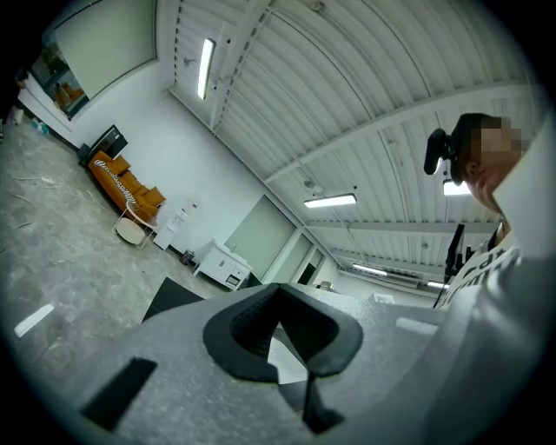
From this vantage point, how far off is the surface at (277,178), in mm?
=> Roughly 3270 millimetres.
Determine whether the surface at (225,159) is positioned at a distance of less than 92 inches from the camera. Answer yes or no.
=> no
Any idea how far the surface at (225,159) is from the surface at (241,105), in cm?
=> I get 140 centimetres.
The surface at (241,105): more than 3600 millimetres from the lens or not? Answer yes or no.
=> no
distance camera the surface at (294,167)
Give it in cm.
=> The camera is 234 centimetres from the surface at (294,167).
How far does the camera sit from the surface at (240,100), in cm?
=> It's about 184 centimetres away.
